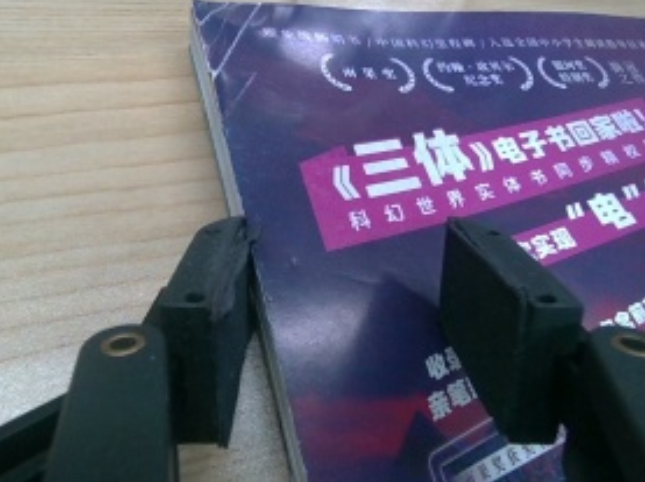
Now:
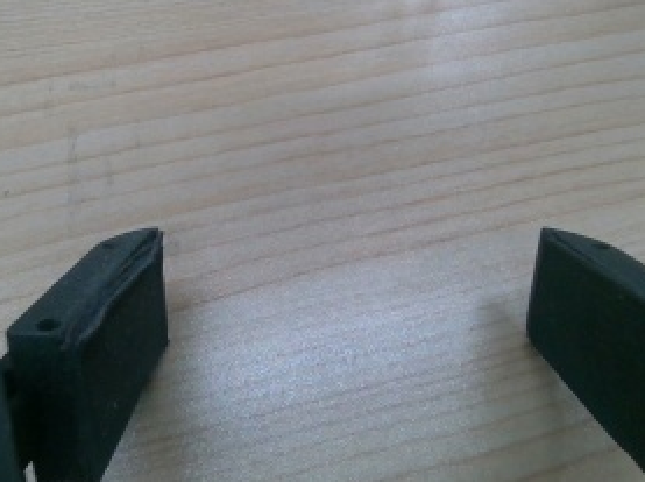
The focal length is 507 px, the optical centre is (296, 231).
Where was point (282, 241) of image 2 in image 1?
[51, 307]
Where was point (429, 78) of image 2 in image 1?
hidden
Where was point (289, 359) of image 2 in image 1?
hidden
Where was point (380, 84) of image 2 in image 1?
[199, 141]
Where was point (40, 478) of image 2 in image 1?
on the gripper
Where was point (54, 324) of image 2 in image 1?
on the gripper
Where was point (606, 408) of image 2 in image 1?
on the gripper
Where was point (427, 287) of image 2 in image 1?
hidden
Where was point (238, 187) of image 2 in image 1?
[14, 243]
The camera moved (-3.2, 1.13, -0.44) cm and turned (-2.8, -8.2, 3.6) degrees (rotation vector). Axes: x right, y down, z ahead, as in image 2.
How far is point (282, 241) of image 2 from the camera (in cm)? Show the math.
Match in image 1: (51, 307)
Lens distortion: small
Without the rotation = (51, 307) rotated by (2.8, 8.2, -3.6) degrees = (141, 290)
Disparity in x = 141 - 282 = -141 px
Pixels from centre = 141 - 296 = -155 px
Depth = (focal length * move right - pixels from centre * move ahead) / disparity = (507 * (-3.2) - (-155) * (-0.44)) / (-141) = (-1622.4 - 68.2) / (-141) = -1690.6 / (-141) = 12.0 cm
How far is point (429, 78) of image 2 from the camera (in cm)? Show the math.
Match in image 1: hidden, so can't triangulate
Depth by eye ~ 14.5 cm
